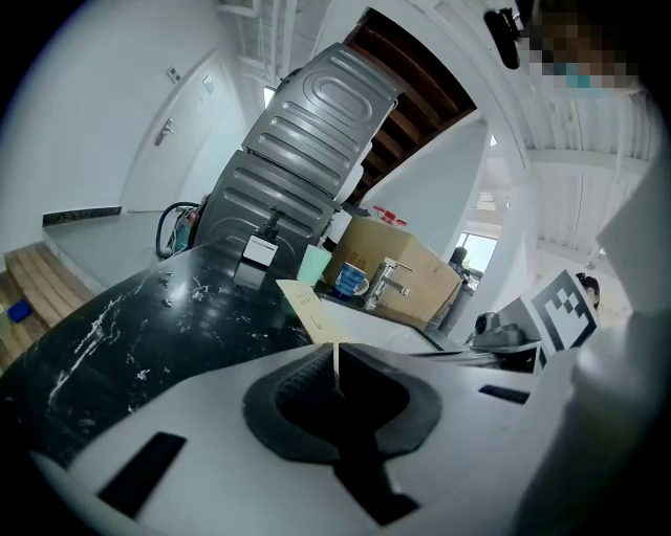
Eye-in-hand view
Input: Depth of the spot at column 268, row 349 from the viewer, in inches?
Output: The spot at column 268, row 349 sits about 5.6 in away.
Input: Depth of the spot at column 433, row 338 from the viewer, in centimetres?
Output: Maybe 51.8 cm.
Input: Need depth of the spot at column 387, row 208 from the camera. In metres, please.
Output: Looks like 1.744 m.
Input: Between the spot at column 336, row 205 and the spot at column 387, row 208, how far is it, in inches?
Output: About 50.3 in apart.
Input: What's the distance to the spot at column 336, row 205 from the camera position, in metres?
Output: Approximately 0.693 m.
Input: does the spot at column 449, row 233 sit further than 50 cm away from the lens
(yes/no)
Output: Yes.
